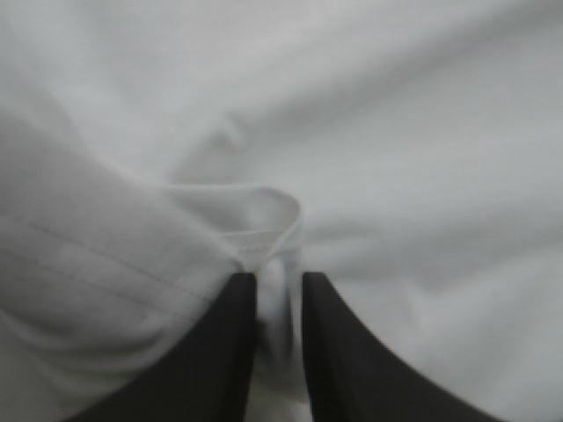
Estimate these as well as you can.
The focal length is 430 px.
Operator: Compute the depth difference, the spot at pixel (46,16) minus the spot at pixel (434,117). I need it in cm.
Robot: about -2.1 centimetres
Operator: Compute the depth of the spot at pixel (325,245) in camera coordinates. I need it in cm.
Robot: about 13.9 centimetres
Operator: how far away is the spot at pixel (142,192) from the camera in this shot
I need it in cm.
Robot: about 12.7 centimetres
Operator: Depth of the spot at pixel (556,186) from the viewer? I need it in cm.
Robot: about 14.4 centimetres
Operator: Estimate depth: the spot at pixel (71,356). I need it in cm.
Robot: about 12.6 centimetres
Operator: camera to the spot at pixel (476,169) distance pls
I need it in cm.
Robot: about 14.0 centimetres
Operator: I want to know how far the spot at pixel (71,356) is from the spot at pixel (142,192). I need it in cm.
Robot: about 5.1 centimetres
